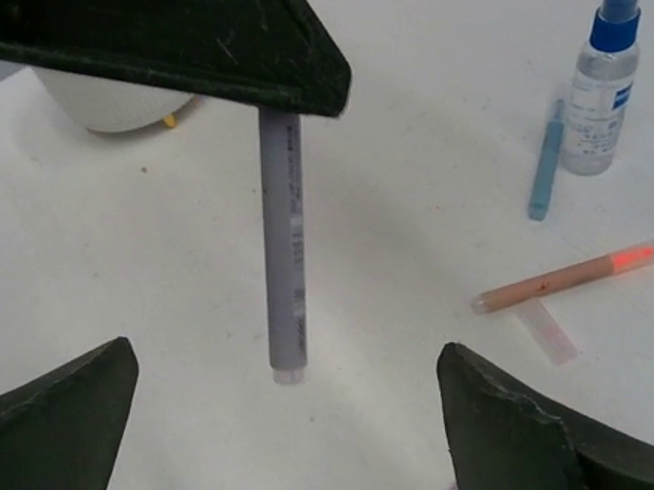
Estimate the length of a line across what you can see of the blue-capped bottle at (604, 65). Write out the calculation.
Physical span ≈ 3.1 cm
Endpoints: (577, 59), (634, 72)
Span in the image = sqrt((634 - 577)^2 + (72 - 59)^2) = 58 px
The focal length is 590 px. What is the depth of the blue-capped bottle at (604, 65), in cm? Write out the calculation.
Depth = focal length * physical span / span in the image = 590 * 3.1 / 58 = 31.5 cm
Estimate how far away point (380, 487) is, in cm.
30.0
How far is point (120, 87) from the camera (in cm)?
45.5
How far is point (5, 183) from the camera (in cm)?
51.3
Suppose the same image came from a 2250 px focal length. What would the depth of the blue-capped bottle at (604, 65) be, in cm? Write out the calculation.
Depth = focal length * physical span / span in the image = 2250 * 3.1 / 58 = 120.3 cm
